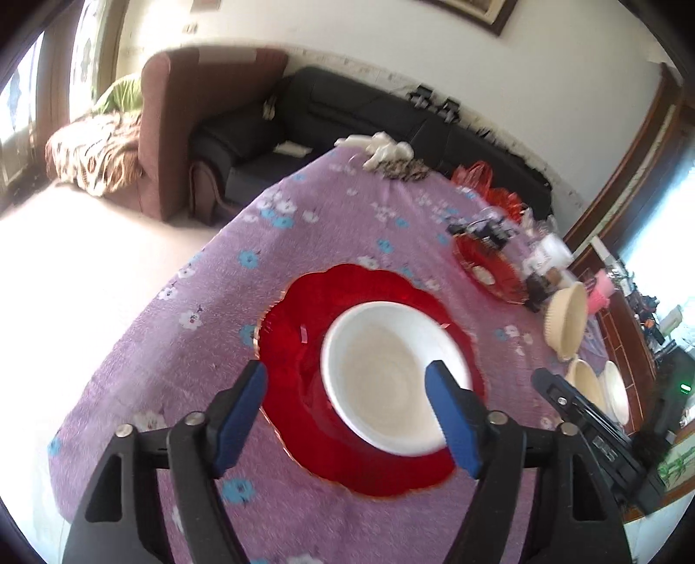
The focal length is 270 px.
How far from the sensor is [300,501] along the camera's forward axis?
14.7 cm

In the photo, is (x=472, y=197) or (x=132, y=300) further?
(x=132, y=300)

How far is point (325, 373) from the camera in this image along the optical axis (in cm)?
17.3

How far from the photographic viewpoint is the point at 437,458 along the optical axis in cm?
16.1

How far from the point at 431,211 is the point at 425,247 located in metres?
0.14

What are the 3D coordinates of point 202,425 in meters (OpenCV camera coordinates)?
(-0.044, 0.041, 0.066)

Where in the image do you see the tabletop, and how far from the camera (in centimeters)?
(183,373), 17.3 centimeters

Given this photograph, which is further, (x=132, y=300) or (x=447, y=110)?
(x=447, y=110)

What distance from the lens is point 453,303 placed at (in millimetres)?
349

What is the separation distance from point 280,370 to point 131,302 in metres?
1.13

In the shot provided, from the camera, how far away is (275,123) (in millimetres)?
1223

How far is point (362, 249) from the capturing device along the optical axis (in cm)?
34.6

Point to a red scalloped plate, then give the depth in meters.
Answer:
[287, 343], 0.194 meters

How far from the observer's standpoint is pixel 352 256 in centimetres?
33.0

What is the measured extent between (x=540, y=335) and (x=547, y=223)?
44.05 inches

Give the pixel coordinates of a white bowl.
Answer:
[393, 375]

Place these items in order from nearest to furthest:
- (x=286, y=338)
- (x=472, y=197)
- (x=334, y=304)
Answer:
(x=286, y=338), (x=334, y=304), (x=472, y=197)

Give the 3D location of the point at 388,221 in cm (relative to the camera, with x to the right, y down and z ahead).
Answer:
(6.7, -11.5, 41.6)

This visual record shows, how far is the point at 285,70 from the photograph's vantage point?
1256 millimetres

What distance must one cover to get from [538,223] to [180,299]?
5.019ft
